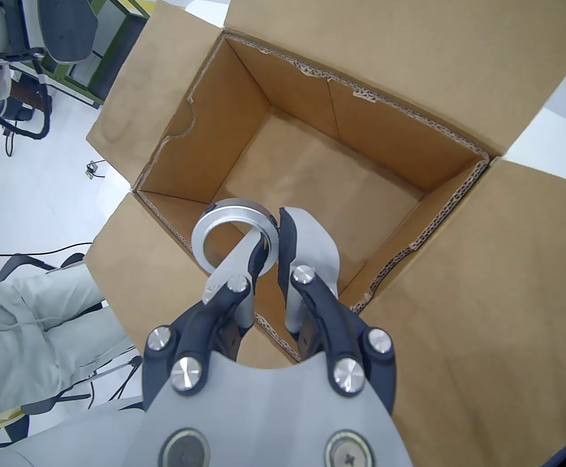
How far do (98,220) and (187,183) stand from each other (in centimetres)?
156.4

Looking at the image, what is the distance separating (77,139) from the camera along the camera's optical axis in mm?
1528

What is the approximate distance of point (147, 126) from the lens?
0.847 feet

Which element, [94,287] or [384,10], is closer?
[384,10]

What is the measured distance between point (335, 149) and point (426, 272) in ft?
0.781

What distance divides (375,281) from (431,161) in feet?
0.412

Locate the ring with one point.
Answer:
(208, 235)

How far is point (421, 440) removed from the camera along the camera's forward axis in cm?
13.3

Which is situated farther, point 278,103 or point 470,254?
point 278,103

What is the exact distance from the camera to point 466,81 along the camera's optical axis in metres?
0.134

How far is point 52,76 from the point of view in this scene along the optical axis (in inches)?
38.66

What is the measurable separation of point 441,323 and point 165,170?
0.337 m

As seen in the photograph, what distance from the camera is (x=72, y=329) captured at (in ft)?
2.091

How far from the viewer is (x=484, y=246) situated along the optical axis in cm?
13.3

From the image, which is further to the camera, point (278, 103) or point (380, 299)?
point (278, 103)

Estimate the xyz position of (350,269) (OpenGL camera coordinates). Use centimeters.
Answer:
(9.8, -5.3, -32.2)

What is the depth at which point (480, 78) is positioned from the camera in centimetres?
13.0

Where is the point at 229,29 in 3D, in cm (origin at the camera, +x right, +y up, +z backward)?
(-5.8, 22.3, -21.3)
